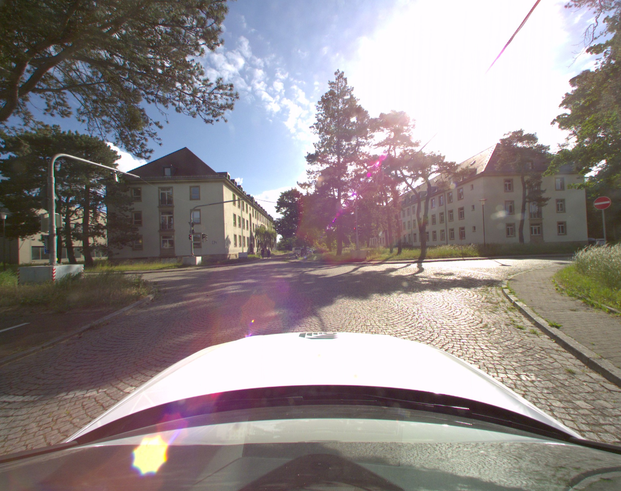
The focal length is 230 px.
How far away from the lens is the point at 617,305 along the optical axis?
180 inches

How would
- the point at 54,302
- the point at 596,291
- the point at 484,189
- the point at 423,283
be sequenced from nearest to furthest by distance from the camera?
the point at 596,291 < the point at 54,302 < the point at 423,283 < the point at 484,189

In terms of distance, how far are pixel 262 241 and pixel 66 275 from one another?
4467 centimetres

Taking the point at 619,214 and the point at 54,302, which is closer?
the point at 54,302

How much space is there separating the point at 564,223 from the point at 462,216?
13949 millimetres

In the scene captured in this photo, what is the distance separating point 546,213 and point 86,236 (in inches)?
2468

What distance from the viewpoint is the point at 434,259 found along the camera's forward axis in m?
21.3

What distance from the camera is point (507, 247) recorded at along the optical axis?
944 inches

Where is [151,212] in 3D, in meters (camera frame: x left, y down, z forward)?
(23.70, -4.60, 33.74)

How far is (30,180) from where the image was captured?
24402 millimetres

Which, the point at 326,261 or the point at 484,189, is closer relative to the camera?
the point at 326,261

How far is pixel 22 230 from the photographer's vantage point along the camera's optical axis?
24.3m

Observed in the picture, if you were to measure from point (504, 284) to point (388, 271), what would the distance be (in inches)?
225

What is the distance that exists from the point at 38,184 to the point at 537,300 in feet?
142

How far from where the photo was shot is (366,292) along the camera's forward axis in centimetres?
759

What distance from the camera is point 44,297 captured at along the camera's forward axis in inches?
271

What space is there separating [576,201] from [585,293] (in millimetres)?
47647

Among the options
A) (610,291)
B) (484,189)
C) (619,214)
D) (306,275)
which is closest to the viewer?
(610,291)

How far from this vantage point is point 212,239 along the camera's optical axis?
34050 millimetres

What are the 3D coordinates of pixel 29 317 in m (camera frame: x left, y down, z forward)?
(6.78, 1.72, 5.53)

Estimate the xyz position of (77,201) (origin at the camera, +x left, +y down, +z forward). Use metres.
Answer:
(26.01, -4.56, 25.49)

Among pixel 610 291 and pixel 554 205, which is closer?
pixel 610 291

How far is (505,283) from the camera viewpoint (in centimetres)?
844
